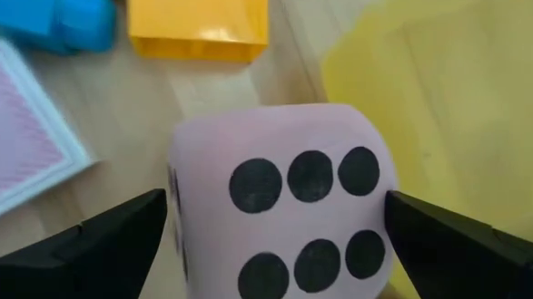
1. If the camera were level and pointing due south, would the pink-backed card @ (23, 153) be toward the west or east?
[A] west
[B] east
[B] east
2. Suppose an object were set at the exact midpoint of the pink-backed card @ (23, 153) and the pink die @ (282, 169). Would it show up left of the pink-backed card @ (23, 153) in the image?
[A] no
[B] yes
[A] no
